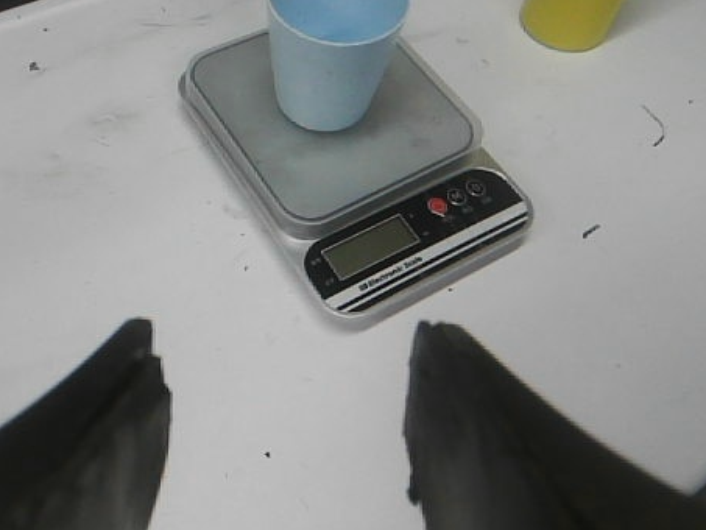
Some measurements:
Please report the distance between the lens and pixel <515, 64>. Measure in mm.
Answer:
Looks like 548 mm.
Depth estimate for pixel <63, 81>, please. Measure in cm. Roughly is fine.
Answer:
Pixel <63, 81> sits about 48 cm away.
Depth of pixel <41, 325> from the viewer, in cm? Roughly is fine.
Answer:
I'd say 40 cm.
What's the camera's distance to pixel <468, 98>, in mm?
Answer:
I'd estimate 525 mm.
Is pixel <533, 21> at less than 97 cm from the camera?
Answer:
Yes
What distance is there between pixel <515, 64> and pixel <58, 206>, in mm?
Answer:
That's roughly 328 mm.
